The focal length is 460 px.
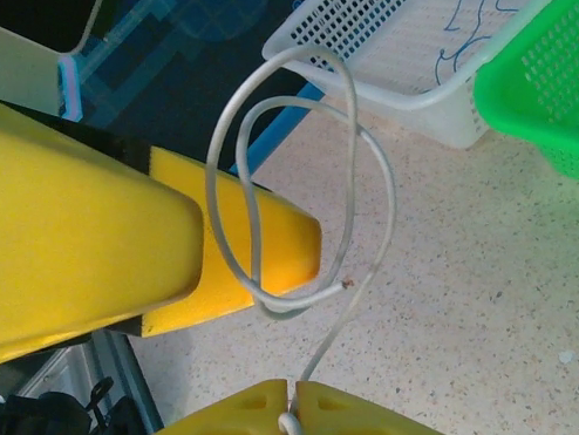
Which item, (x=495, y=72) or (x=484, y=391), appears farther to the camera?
(x=495, y=72)

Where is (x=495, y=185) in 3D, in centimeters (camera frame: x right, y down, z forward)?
(18.0, -2.8, 40.2)

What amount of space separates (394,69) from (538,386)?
1.386 ft

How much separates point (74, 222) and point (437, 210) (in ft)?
1.307

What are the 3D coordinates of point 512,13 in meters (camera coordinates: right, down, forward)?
(0.248, -0.226, 0.514)

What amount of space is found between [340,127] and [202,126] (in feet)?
0.693

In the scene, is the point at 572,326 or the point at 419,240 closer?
the point at 572,326

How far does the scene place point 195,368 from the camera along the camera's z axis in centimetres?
48.6

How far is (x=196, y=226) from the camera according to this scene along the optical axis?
0.072 meters

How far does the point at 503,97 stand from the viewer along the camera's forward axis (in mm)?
341

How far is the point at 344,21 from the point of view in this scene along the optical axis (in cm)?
64.0

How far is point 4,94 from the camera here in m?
0.128

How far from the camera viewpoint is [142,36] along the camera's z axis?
0.596 metres

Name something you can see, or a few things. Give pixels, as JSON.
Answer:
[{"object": "whitish cable", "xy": [390, 202]}]

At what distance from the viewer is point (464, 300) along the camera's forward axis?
1.166 ft

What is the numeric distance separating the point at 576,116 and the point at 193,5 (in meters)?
0.475

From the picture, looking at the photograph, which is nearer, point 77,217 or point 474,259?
point 77,217

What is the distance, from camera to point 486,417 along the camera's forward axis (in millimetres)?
296
